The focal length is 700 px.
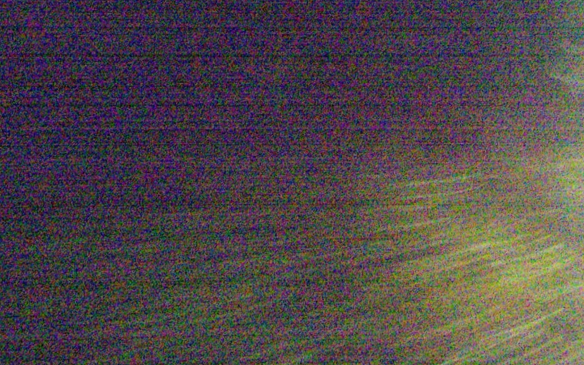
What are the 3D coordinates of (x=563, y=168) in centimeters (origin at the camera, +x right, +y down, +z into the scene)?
(224, -11, 569)

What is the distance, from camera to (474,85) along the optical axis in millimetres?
6473

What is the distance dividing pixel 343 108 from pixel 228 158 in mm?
1291

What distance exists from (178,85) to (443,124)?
6.99 feet

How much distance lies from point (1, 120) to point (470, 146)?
3.26 meters

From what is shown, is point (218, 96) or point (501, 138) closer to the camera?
point (218, 96)

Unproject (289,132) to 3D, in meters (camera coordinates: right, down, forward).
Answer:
(-0.02, -0.31, 4.52)

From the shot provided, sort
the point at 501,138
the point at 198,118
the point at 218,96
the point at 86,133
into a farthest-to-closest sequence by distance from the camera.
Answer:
the point at 501,138 → the point at 218,96 → the point at 198,118 → the point at 86,133

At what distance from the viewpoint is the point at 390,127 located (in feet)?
16.7

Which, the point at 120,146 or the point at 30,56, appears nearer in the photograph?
the point at 120,146

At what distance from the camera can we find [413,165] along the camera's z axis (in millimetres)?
4749

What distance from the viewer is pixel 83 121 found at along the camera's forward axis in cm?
394

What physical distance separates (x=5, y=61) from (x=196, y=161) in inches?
56.6

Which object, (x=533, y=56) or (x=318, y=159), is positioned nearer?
(x=318, y=159)

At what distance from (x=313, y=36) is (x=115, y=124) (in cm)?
345

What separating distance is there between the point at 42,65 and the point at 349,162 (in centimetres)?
201

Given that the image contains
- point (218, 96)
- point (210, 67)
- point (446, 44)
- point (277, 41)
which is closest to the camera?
point (218, 96)

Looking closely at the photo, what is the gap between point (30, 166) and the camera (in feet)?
11.5

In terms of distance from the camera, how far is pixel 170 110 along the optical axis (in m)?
4.30

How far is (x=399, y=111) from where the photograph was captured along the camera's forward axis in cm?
545

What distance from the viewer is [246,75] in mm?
5108

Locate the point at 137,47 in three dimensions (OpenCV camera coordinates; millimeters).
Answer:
(-1215, -1020, 5474)

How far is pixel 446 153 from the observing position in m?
5.08
